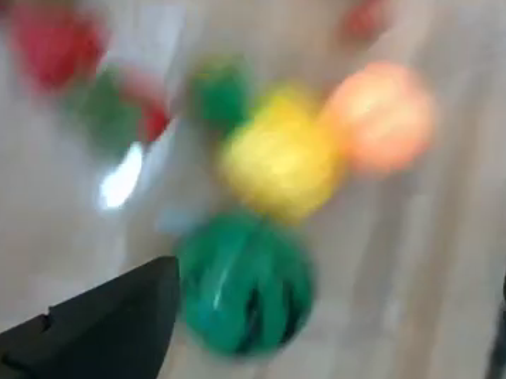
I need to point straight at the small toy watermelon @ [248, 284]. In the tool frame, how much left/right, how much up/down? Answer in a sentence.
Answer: To center the small toy watermelon @ [248, 284] on the tool axis, the gripper moves 0.033 m left and 0.042 m down.
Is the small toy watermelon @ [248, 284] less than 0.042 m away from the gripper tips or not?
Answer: Nope.
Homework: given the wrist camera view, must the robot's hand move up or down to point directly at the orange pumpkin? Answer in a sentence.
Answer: Per the wrist feed, pointing the jaws at the orange pumpkin needs a move up.
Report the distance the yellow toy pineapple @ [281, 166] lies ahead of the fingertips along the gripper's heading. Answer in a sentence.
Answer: The along-axis distance from the fingertips to the yellow toy pineapple @ [281, 166] works out to 0.093 m.
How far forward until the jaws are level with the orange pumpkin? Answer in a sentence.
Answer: The approach depth from the fingertips to the orange pumpkin is about 0.120 m.
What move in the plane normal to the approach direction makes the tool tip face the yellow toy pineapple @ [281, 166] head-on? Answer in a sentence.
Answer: Lining up the fingers on the yellow toy pineapple @ [281, 166] means moving them 0.020 m left and 0.001 m up.
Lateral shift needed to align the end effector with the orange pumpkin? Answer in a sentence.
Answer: For the fingers to line up with the orange pumpkin, the hand should shift 0.025 m right.
